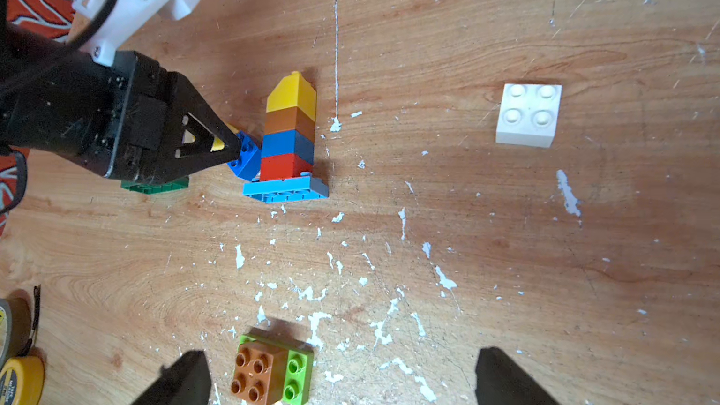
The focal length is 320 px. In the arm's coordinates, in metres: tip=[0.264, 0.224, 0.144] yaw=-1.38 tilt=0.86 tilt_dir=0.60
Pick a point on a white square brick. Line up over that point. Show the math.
White square brick: at (529, 114)
Spot straight below the gripper: (426, 327)
Offset right in the image ≈ 0.076 m
Offset up in the image ≈ 0.120 m
Image right, in the arm's axes = (cos(yaw), sin(yaw)) = (cos(-1.38), sin(-1.38)) = (0.190, -0.982)
Image up, in the arm's axes = (-sin(yaw), cos(yaw)) = (0.982, 0.190)
Move = offset right × image right + offset up × image up = 0.076 × (0.190, -0.982) + 0.120 × (0.982, 0.190) = (0.132, -0.052) m
Target = tip + move = (0.264, 0.224) + (0.132, -0.052) = (0.396, 0.172) m
Length of the move = √(0.132² + (-0.052)²) = 0.142 m
Lined up before the move (within 0.02 m)? 0.142 ≥ 0.02, so no
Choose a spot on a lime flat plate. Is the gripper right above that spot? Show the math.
Lime flat plate: at (297, 375)
Spot straight below the gripper: (426, 327)
Offset right in the image ≈ -0.093 m
Offset up in the image ≈ -0.033 m
Image right, in the arm's axes = (cos(yaw), sin(yaw)) = (cos(-1.38), sin(-1.38)) = (0.190, -0.982)
Image up, in the arm's axes = (-sin(yaw), cos(yaw)) = (0.982, 0.190)
Move = offset right × image right + offset up × image up = -0.093 × (0.190, -0.982) + (-0.033) × (0.982, 0.190) = (-0.050, 0.085) m
Target = tip + move = (0.264, 0.224) + (-0.050, 0.085) = (0.214, 0.309) m
Length of the move = √((-0.050)² + 0.085²) = 0.099 m
Lined up (within 0.02 m)? 0.099 ≥ 0.02, so no
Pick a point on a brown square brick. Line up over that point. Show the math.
Brown square brick: at (254, 375)
Spot straight below the gripper: (426, 327)
Offset right in the image ≈ -0.116 m
Offset up in the image ≈ -0.032 m
Image right, in the arm's axes = (cos(yaw), sin(yaw)) = (cos(-1.38), sin(-1.38)) = (0.190, -0.982)
Image up, in the arm's axes = (-sin(yaw), cos(yaw)) = (0.982, 0.190)
Move = offset right × image right + offset up × image up = -0.116 × (0.190, -0.982) + (-0.032) × (0.982, 0.190) = (-0.053, 0.108) m
Target = tip + move = (0.264, 0.224) + (-0.053, 0.108) = (0.211, 0.332) m
Length of the move = √((-0.053)² + 0.108²) = 0.120 m
Lined up before the move (within 0.02 m)? 0.120 ≥ 0.02, so no
